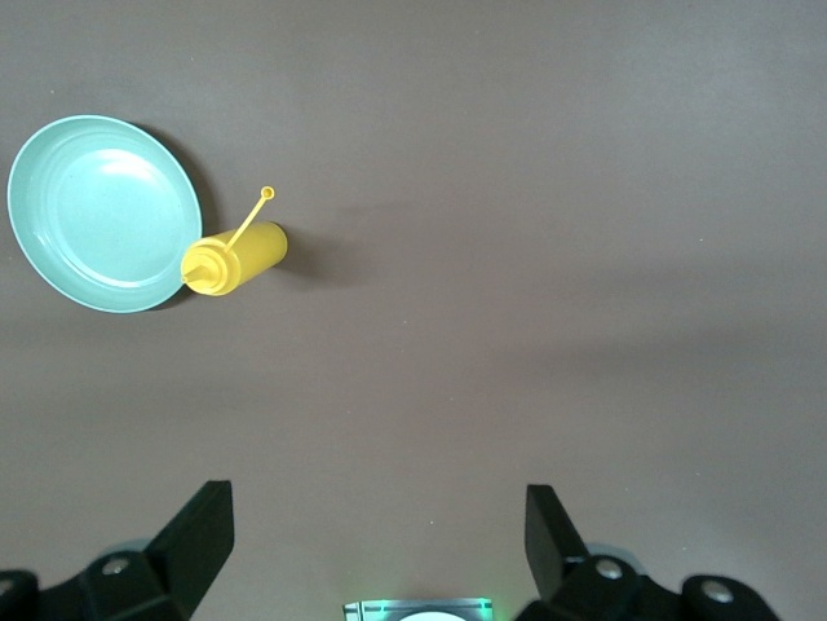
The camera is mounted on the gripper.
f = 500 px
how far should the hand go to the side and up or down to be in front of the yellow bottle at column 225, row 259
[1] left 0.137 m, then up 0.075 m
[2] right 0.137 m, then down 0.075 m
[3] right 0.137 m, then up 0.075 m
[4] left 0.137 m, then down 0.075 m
1
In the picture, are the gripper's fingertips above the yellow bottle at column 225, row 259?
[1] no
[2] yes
1
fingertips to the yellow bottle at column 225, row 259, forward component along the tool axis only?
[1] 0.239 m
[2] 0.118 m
1
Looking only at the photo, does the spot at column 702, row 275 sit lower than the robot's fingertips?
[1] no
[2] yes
1
